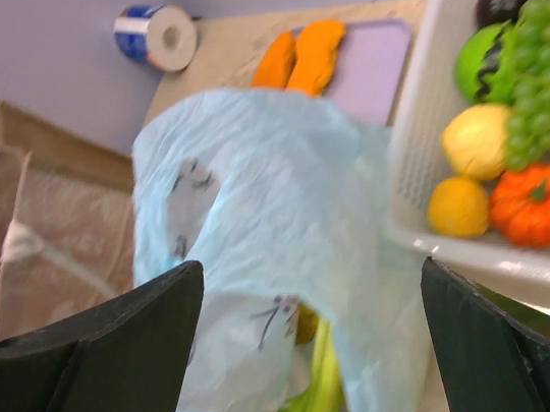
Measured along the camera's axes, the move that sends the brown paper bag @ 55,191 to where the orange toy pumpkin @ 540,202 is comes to 0.444 metres to the right, 0.013 metres down and 0.047 metres back.
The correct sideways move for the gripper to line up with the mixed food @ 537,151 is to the right.
